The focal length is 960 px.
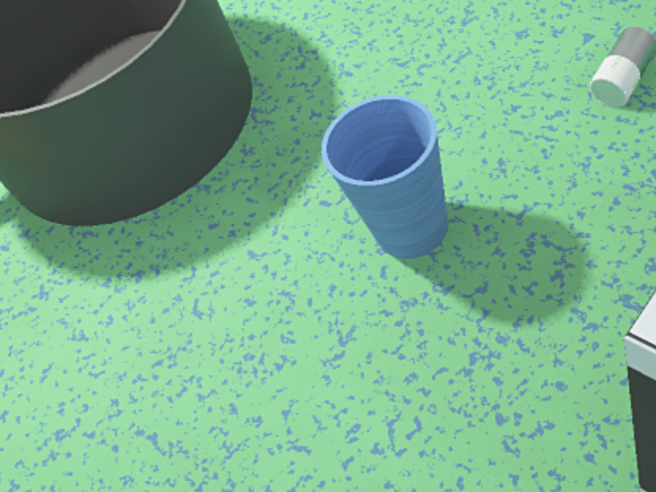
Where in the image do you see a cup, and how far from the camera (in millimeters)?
[385,152], 574 millimeters

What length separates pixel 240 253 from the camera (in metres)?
0.62

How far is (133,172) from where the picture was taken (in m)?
0.64

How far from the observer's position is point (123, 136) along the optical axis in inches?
24.08

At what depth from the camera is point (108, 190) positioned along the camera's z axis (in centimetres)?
64.2

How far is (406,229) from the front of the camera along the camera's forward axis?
1.807 feet

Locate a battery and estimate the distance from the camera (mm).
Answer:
(623, 67), 586 mm

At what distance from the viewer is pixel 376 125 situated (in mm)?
559

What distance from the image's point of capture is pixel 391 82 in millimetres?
673

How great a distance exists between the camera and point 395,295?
569 millimetres
